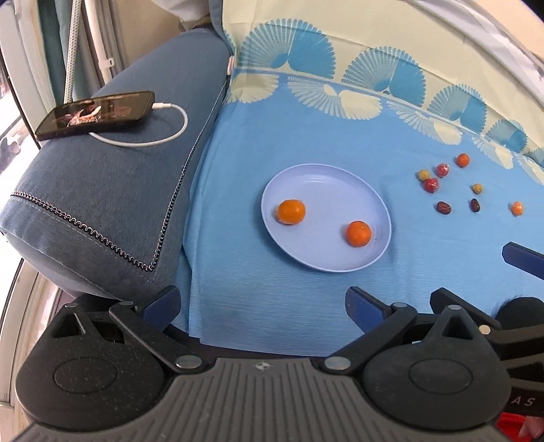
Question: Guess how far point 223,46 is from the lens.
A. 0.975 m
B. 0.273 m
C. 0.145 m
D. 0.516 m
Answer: D

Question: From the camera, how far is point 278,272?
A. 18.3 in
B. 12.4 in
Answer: B

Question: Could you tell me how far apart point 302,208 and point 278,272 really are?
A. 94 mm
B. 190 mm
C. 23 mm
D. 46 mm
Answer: A

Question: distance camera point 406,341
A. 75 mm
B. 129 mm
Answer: A

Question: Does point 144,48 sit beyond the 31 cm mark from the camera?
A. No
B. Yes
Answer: B

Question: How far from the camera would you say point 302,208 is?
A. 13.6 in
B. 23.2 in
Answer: A

